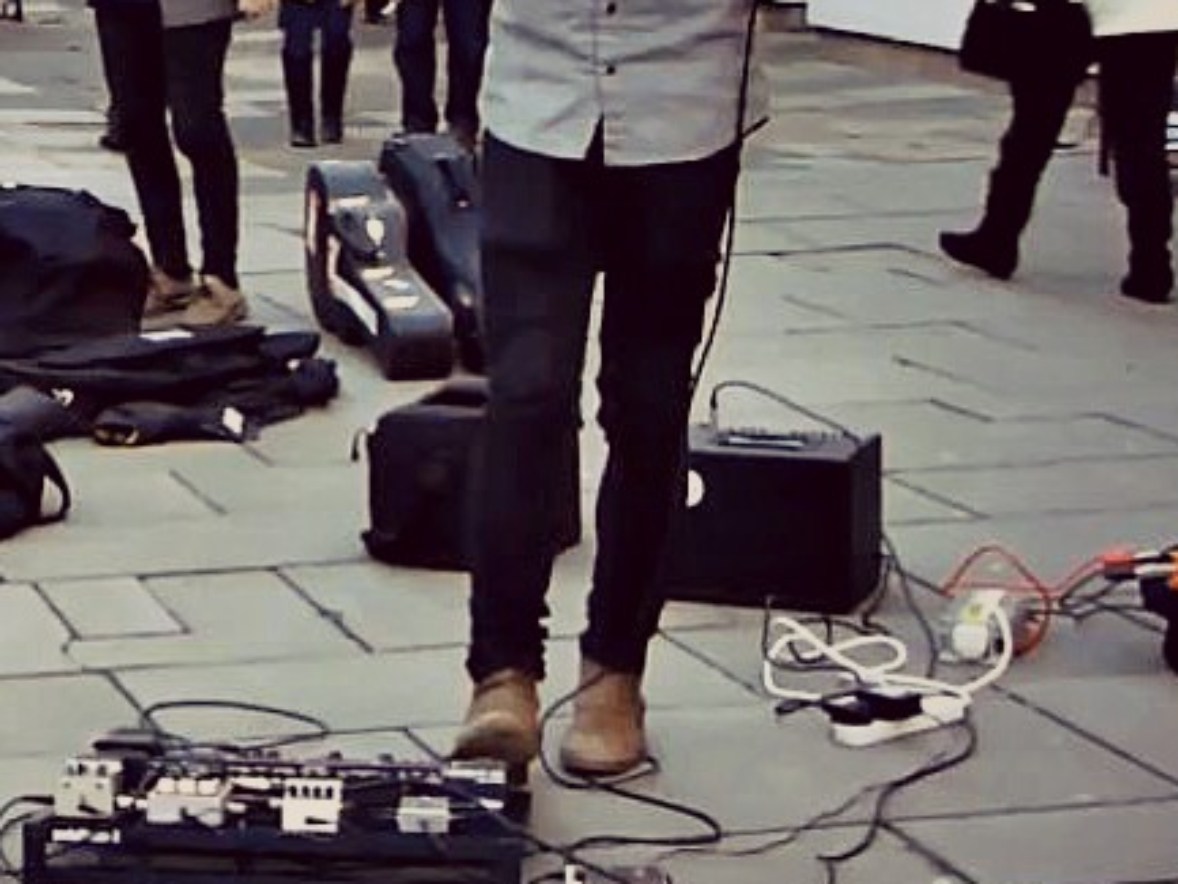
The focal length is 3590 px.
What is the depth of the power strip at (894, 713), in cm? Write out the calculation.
Opposite edges: (828, 726), (967, 699)
Actual size ~ 23.6 cm
Size in the image = sqrt((967 - 828)**2 + (726 - 699)**2) = 142 px
Distance from the camera = focal length * actual size / size in the image = 3590 * 23.6 / 142 = 596.6 cm
